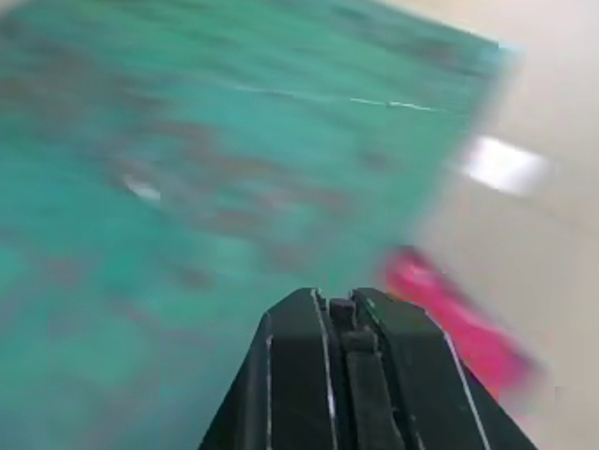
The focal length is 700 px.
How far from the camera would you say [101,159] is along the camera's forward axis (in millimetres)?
182

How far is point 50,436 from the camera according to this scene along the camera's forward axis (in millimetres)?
125

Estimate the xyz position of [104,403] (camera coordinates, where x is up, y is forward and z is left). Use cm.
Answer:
(-3.4, 13.1, 3.7)

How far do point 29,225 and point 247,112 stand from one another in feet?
0.226

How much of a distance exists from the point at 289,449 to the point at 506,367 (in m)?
0.134

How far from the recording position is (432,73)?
0.741ft

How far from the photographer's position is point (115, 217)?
16.7 centimetres

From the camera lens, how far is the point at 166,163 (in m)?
0.182

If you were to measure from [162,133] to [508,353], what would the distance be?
0.362 feet

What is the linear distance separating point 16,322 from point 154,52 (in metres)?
0.108

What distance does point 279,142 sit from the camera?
7.50 inches

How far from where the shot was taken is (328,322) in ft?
0.263

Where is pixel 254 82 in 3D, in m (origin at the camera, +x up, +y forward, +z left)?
(0.043, 0.211, 0.014)

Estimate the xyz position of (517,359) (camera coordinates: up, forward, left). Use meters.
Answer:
(-0.036, 0.186, -0.058)

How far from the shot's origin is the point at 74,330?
0.470 feet

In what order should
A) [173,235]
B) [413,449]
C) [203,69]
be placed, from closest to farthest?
[413,449] → [173,235] → [203,69]

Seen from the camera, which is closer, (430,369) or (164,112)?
(430,369)

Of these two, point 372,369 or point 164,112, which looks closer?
point 372,369

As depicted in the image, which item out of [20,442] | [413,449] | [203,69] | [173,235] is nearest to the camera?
[413,449]

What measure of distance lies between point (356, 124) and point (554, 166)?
0.119 metres

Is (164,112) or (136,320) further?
(164,112)

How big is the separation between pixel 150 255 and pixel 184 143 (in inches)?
1.62

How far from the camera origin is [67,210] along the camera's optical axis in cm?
16.9
